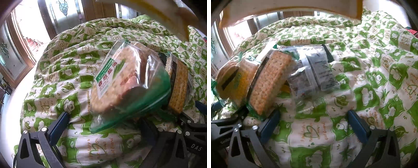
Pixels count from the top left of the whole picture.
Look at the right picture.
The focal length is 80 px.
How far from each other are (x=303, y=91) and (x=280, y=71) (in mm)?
37

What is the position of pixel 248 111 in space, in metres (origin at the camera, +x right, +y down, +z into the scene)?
(-0.100, 0.038, 0.086)

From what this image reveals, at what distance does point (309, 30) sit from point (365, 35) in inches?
7.99

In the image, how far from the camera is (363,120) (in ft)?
0.234

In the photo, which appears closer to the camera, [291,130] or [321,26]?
[291,130]

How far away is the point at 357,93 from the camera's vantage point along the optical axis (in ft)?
0.348

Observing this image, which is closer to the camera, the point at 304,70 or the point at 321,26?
the point at 304,70

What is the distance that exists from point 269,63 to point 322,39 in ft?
0.556

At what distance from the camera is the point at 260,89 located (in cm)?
8.5

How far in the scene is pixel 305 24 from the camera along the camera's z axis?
28.1 centimetres

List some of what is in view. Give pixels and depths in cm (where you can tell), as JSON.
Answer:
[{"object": "grey clear-wrapped packet", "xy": [314, 72]}, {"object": "round biscuit pack", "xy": [228, 80]}, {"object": "quilt", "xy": [379, 64], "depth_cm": 12.6}]

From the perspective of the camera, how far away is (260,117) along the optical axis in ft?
0.279

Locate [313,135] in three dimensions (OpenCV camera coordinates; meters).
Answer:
(0.000, 0.052, 0.074)

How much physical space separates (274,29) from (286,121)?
390 mm

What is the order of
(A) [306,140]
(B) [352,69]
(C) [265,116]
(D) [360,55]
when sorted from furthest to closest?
(D) [360,55]
(B) [352,69]
(C) [265,116]
(A) [306,140]

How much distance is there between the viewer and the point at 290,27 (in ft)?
0.970

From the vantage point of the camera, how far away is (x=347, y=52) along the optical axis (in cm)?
15.8

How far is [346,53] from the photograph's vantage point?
6.25 inches
